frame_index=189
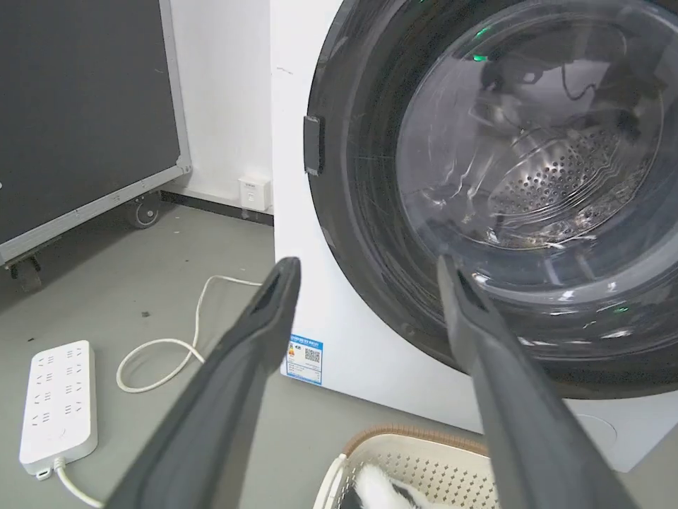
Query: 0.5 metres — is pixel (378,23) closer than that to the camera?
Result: yes
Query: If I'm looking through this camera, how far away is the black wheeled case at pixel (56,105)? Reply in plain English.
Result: 0.755 metres.
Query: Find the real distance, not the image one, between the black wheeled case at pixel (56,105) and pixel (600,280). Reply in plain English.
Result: My estimate is 1.032 metres.
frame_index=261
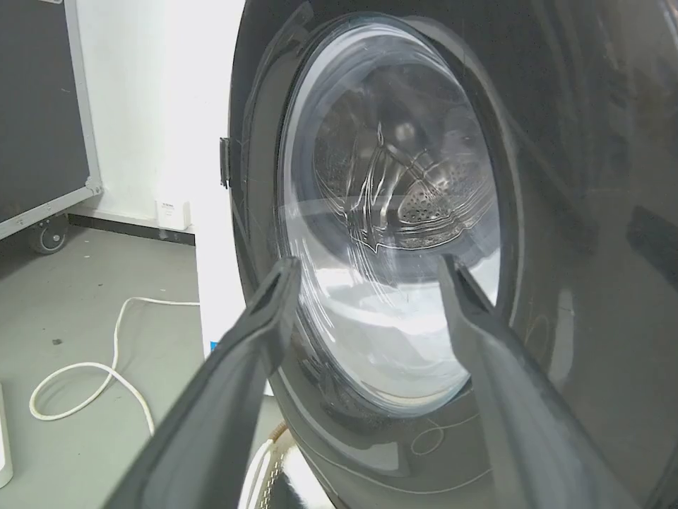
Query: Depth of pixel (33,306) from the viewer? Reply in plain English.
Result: Pixel (33,306) sits about 0.879 metres away.
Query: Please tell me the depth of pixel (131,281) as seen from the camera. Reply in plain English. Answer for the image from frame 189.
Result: I'd say 0.917 metres.
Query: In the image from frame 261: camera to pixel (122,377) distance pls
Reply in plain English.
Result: The camera is 0.717 metres from pixel (122,377).
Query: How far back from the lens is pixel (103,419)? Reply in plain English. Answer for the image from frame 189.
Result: Roughly 0.607 metres from the viewpoint.
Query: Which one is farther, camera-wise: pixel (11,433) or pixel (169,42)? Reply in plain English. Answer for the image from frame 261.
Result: It would be pixel (169,42).
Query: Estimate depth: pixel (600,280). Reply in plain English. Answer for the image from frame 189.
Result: The camera is 0.369 metres from pixel (600,280).
